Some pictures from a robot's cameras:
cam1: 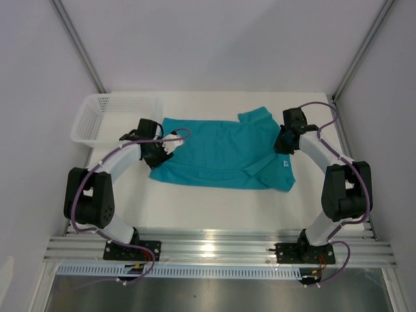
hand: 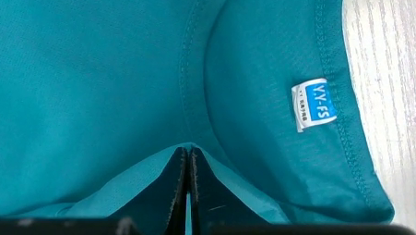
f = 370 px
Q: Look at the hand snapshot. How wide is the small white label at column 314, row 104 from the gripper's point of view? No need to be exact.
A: approx. 21 millimetres
